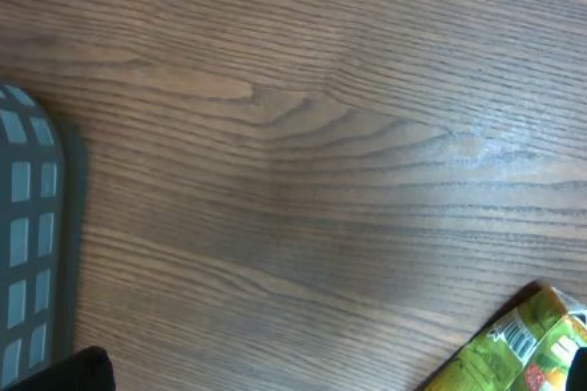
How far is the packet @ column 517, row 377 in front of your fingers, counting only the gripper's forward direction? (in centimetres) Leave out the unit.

11.6

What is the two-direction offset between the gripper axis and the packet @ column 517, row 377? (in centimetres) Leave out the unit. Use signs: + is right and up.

+11.0, -12.2

